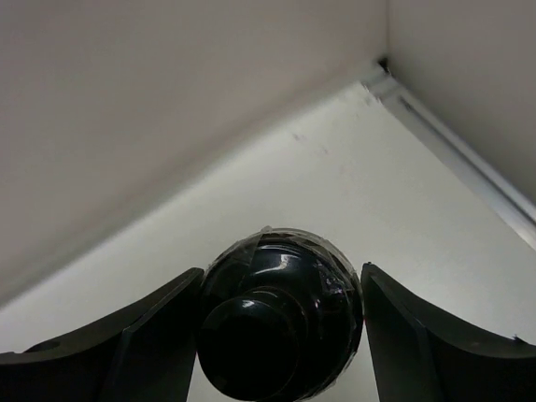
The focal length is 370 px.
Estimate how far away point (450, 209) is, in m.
0.385
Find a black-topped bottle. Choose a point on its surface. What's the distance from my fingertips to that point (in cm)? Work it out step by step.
Where the fingertips would meet: at (283, 275), depth: about 14.9 cm
Black-topped bottle: at (277, 319), depth: about 9.6 cm
Forward = object depth - fingertip depth = 9.6 - 14.9 = -5.3 cm
Right of the fingertips: about 0.0 cm
Down from the fingertips: about 0.5 cm
Straight-line distance = sqrt(forward^2 + right^2 + down^2) = sqrt((-5.3)^2 + 0.0^2 + 0.5^2) = 5.3 cm
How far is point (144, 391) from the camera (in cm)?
8.8
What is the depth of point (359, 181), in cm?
42.4
